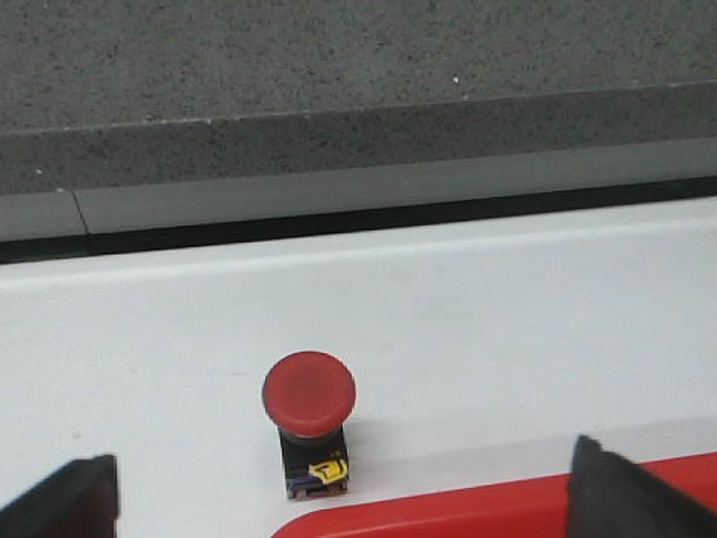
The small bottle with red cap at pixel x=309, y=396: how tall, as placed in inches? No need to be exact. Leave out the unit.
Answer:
3
